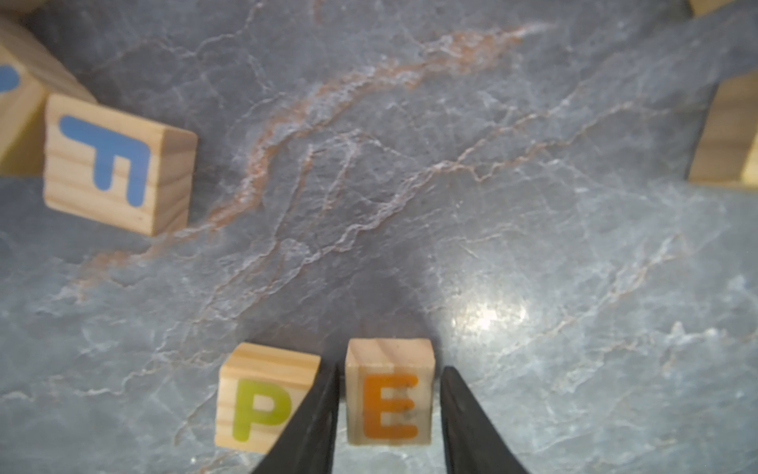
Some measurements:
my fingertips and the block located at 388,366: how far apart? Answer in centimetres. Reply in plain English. Measured from the fingertips, the block located at 388,366 is 1.3 centimetres away.
